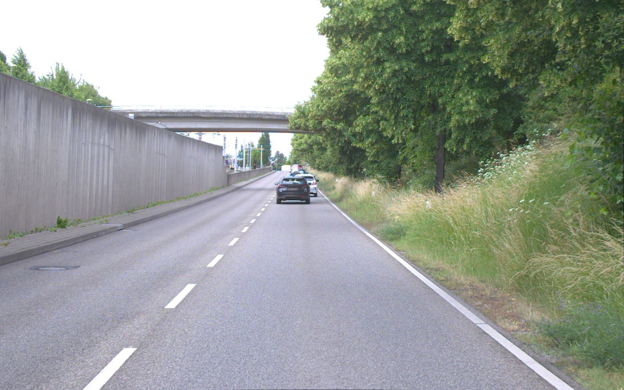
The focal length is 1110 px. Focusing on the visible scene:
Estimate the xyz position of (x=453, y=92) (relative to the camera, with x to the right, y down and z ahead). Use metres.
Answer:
(4.15, -2.84, 32.20)

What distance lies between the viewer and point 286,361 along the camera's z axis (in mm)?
9318

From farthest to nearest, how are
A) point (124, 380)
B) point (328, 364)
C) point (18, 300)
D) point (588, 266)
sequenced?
point (18, 300), point (588, 266), point (328, 364), point (124, 380)

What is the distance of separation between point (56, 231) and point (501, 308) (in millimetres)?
15237

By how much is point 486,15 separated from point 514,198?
648 cm

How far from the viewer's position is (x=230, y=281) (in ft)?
53.6

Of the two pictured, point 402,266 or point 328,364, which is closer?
point 328,364

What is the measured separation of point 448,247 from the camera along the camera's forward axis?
21.4 m

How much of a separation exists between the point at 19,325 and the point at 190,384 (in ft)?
12.3

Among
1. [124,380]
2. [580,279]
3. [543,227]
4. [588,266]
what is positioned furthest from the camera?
[543,227]

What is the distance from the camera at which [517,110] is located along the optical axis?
32050 millimetres

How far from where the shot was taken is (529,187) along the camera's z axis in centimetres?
1929

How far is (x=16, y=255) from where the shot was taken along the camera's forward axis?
19188 millimetres

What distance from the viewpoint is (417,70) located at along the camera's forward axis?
105 ft

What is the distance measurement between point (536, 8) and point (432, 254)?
307 inches

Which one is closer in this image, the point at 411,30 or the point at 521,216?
the point at 521,216

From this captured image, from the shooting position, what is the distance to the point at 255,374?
867 cm

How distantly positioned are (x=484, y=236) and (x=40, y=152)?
414 inches

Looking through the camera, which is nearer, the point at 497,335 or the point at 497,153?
the point at 497,335

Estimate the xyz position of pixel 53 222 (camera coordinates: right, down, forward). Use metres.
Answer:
(-6.06, 0.75, 26.30)

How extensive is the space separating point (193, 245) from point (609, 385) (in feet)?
56.6

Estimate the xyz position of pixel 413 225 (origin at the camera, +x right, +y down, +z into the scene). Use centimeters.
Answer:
(241, 78, 2584)

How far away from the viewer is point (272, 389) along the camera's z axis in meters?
8.17
